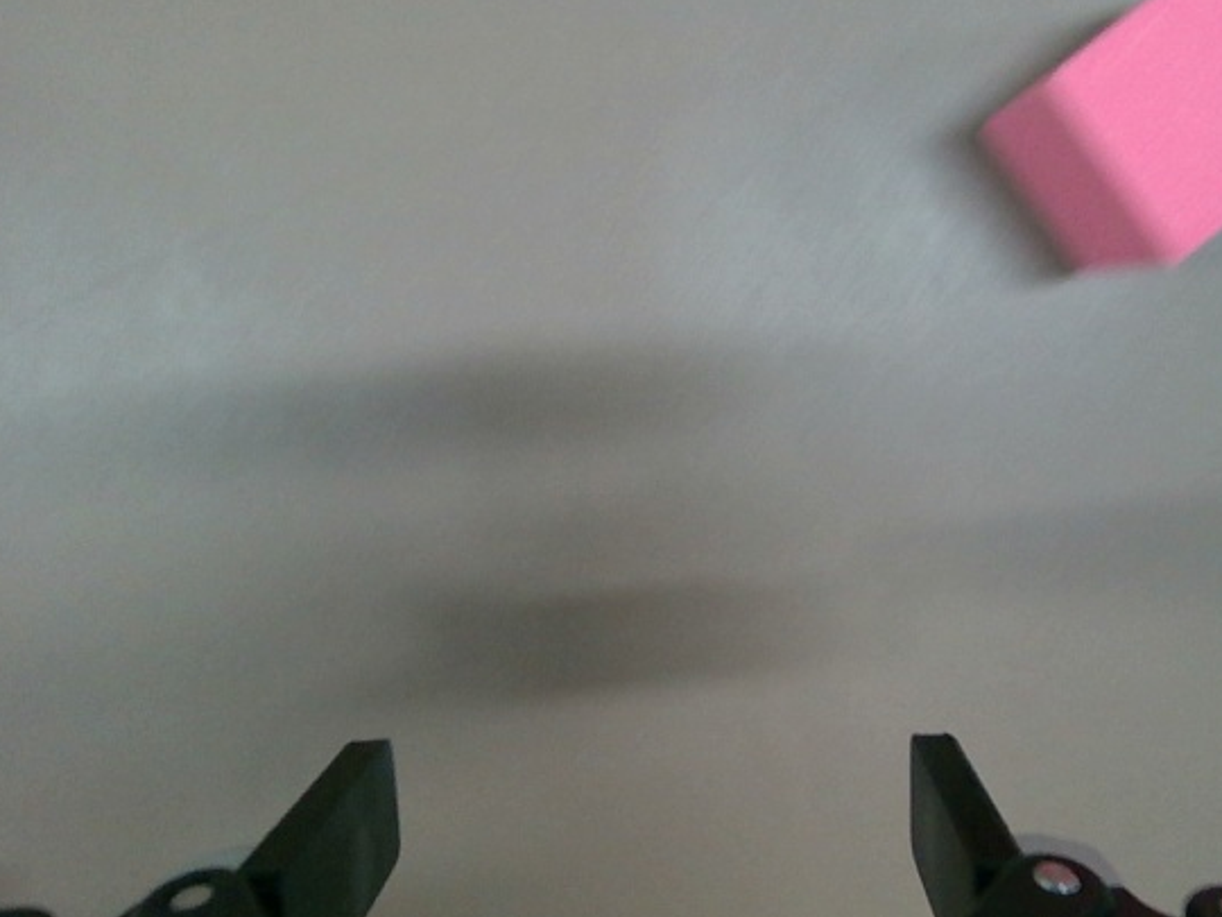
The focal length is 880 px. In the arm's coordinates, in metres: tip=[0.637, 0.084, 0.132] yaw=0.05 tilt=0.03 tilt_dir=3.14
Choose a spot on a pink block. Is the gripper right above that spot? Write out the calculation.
Pink block: at (1218, 84)
Going straight down, the gripper lands at: (692, 559)
Gap right in the picture ≈ 0.141 m
Gap up in the picture ≈ 0.139 m
Picture right, in the arm's axes = (cos(yaw), sin(yaw)) = (cos(0.05), sin(0.05)) = (0.999, 0.050)
Picture up, in the arm's axes = (-sin(yaw), cos(yaw)) = (-0.050, 0.999)
Move = gap right · picture right + gap up · picture up = 0.141 · (0.999, 0.050) + 0.139 · (-0.050, 0.999) = (0.134, 0.146) m
Goal = tip + move = (0.637, 0.084) + (0.134, 0.146) = (0.771, 0.230) m
Length of the move = √(0.134² + 0.146²) = 0.198 m
Lined up (within 0.02 m)? 0.198 ≥ 0.02, so no
